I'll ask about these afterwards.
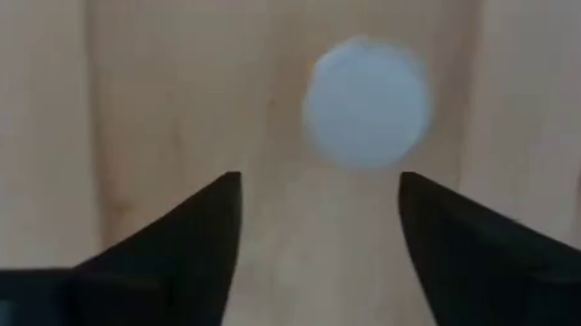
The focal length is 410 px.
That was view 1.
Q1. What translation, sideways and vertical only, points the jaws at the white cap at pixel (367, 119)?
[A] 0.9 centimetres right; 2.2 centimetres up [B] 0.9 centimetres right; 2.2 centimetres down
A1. [A]

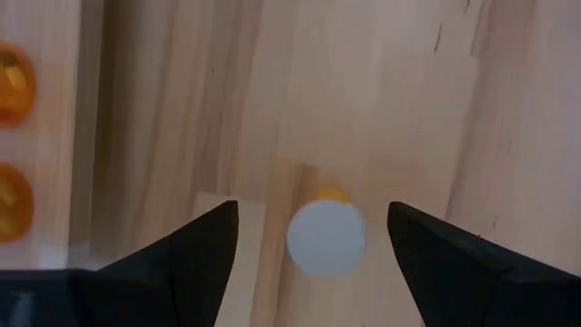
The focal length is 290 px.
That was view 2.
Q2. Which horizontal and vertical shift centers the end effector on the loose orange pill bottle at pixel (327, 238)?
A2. 0.2 centimetres right; 0.3 centimetres down

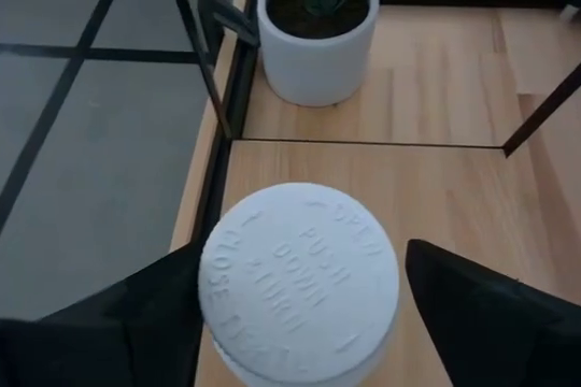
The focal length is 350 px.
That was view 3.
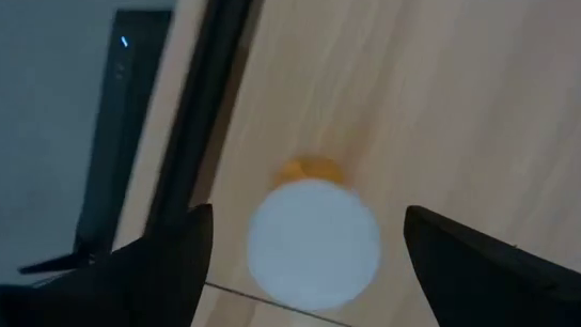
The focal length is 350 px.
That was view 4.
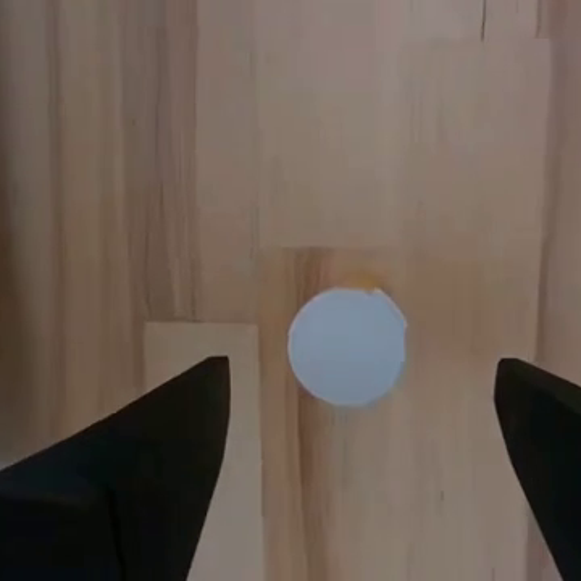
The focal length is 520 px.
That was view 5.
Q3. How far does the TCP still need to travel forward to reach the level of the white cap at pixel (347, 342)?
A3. 1.3 centimetres

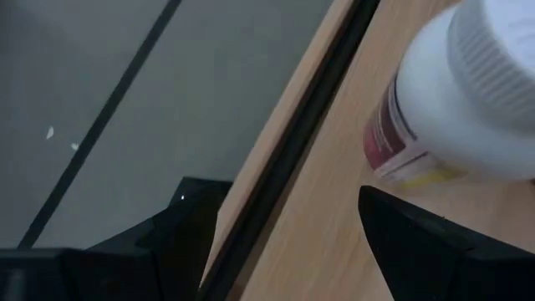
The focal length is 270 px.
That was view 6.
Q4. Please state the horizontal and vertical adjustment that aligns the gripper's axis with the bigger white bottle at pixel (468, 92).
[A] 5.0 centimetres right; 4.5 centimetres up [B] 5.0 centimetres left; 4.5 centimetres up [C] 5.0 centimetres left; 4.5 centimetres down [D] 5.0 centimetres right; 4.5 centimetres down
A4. [A]

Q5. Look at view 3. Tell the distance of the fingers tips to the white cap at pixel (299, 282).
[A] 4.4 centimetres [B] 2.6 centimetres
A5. [B]

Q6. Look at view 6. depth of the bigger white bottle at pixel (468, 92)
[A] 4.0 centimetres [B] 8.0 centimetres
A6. [B]

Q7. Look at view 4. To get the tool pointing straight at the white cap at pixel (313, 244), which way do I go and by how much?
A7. 0.1 centimetres left; 0.9 centimetres down

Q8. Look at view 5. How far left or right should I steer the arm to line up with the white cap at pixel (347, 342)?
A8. 0.5 centimetres left

